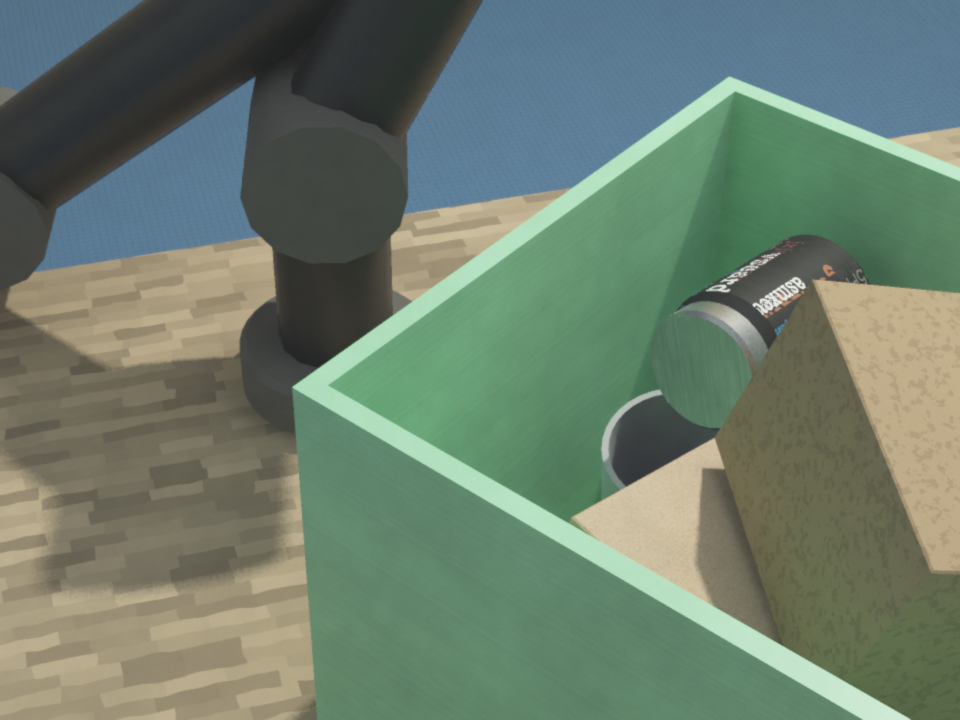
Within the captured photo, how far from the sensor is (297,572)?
88.2 centimetres

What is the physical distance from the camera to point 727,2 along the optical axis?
268.0 centimetres

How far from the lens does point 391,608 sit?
68.9 cm

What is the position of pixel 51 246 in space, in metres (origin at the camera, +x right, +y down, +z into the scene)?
(-0.534, -0.142, 2.170)

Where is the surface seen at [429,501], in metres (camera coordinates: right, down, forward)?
(-0.018, 0.052, 0.633)

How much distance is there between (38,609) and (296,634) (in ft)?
0.42

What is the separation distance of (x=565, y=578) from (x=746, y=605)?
0.304 ft

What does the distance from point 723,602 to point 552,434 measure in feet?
0.61

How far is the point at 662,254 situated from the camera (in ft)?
2.75

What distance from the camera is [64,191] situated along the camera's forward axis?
37.79 inches

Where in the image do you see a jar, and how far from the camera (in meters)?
(739, 325), 0.733 meters

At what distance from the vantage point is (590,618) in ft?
1.98

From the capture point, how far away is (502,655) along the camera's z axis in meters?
0.65

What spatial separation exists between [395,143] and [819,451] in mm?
320

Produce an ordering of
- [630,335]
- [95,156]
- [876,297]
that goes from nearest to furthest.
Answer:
[876,297], [630,335], [95,156]

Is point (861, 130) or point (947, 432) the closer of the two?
point (947, 432)

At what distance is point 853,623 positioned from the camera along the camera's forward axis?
599 mm

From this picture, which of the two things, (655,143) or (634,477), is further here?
(634,477)
